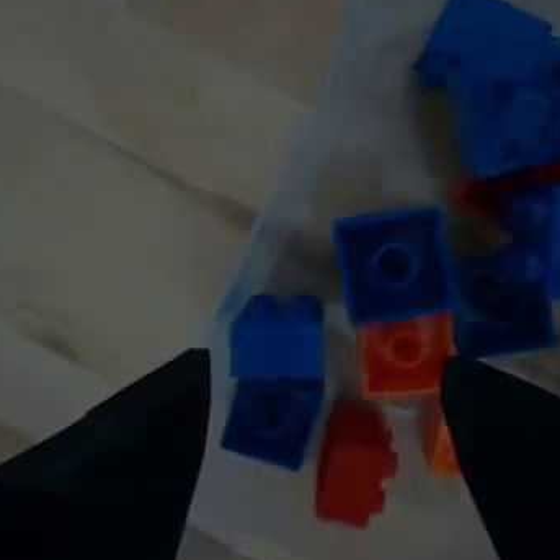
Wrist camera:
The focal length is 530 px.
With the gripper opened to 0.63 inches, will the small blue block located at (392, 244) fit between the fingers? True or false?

false

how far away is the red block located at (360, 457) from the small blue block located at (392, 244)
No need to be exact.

about 3 inches

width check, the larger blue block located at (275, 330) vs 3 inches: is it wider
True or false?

false

